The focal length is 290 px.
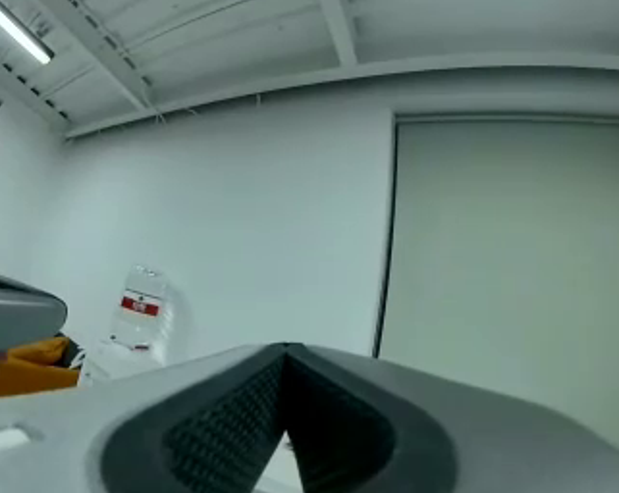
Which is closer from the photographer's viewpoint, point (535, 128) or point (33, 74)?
point (535, 128)

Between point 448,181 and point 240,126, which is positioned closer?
point 448,181

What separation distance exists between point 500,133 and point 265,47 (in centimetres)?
158.4

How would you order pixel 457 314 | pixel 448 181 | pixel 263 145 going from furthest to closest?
pixel 263 145, pixel 448 181, pixel 457 314

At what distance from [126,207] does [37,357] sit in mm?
1203

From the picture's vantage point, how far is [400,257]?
55.85 inches

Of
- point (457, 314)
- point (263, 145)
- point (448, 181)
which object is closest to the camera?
point (457, 314)

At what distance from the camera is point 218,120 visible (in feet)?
6.606

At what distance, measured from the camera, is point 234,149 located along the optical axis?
72.15 inches

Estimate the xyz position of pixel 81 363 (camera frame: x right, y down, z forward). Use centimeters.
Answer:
(-138.2, 77.0, 148.6)

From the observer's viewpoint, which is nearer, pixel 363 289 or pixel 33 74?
pixel 363 289

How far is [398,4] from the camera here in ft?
4.170

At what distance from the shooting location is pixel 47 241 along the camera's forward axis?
7.189 feet

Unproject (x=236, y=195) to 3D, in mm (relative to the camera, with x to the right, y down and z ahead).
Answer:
(-433, -298, 1674)

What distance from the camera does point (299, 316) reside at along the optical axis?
4.330 ft

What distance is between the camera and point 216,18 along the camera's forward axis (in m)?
1.477

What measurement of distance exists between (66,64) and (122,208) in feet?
5.298

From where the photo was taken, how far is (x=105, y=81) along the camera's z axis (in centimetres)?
207.3

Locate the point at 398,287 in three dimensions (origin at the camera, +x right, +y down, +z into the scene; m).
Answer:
(0.416, 0.199, 1.368)

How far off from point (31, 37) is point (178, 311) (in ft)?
7.291

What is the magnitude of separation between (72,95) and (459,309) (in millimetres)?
3836

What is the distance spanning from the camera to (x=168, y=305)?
1.497 meters

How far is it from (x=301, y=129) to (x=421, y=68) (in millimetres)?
815
